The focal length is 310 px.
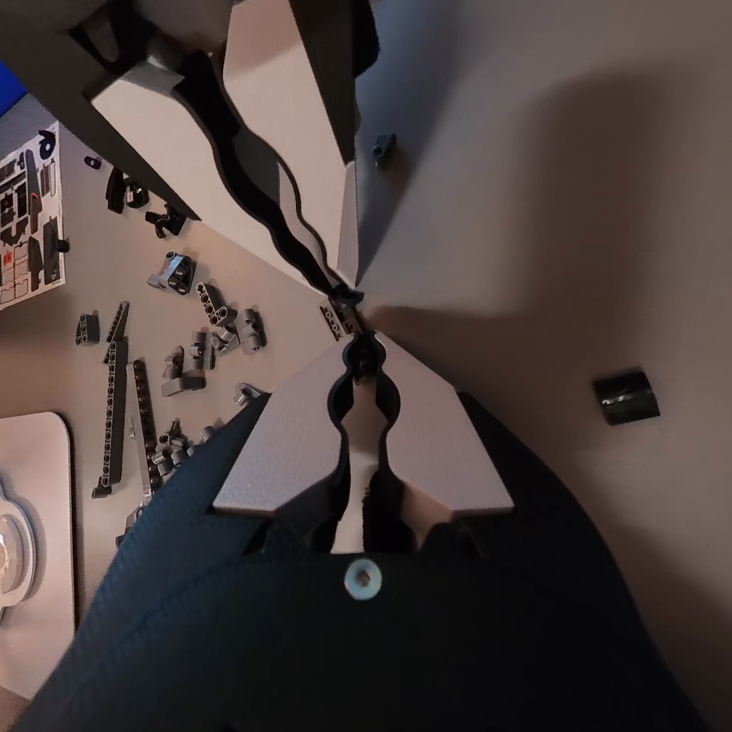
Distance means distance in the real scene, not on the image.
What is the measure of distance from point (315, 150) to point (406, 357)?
0.073m

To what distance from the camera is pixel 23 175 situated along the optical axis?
11.45 inches

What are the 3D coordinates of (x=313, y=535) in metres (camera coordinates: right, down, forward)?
(-0.028, 0.089, 0.162)

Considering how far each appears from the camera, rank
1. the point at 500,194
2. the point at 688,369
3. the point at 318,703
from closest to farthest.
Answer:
the point at 318,703 < the point at 688,369 < the point at 500,194

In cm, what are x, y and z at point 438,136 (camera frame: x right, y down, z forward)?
(3.5, -11.2, 14.9)

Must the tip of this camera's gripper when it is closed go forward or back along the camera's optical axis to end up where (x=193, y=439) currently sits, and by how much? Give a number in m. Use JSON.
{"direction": "forward", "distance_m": 0.048}

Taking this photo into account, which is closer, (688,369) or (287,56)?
(287,56)

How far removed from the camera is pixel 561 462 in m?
0.126

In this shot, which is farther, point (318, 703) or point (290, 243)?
point (290, 243)

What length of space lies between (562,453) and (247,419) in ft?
0.401

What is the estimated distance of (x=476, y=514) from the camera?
63mm

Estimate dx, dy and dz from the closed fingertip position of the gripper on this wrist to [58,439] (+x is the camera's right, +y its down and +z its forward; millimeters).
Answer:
(-247, 75, 96)

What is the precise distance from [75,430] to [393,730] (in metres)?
0.316

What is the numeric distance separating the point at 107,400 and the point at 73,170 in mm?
205

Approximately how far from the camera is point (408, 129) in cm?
15.5

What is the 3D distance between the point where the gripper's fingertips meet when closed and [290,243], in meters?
0.054

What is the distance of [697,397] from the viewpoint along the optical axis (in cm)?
11.1

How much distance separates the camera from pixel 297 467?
0.072 meters

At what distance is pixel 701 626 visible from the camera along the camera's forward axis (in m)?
0.108

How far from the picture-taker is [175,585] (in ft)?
0.170

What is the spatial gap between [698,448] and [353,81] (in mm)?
165

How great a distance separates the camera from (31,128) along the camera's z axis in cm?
28.7

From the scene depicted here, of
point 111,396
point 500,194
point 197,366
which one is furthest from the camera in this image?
point 111,396

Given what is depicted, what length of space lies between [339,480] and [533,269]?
12.1 cm

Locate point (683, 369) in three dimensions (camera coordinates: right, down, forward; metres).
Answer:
(0.117, 0.001, 0.113)

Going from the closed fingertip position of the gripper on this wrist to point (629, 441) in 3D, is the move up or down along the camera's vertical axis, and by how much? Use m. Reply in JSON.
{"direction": "down", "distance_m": 0.044}

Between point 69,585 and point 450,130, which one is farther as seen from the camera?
point 69,585
